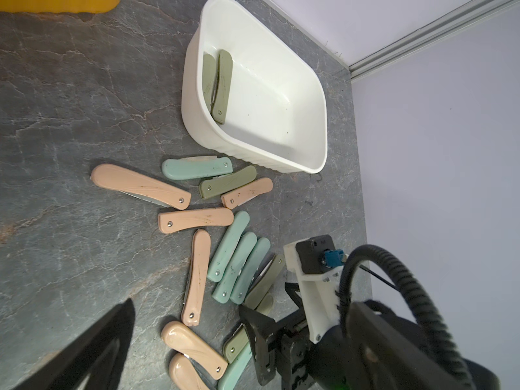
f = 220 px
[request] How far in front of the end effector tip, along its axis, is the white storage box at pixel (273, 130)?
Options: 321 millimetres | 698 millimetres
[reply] 321 millimetres
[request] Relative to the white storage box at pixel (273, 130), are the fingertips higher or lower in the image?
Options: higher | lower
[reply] lower
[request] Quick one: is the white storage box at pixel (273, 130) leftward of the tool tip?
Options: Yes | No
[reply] No
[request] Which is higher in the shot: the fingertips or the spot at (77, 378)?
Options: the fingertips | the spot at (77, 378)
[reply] the fingertips
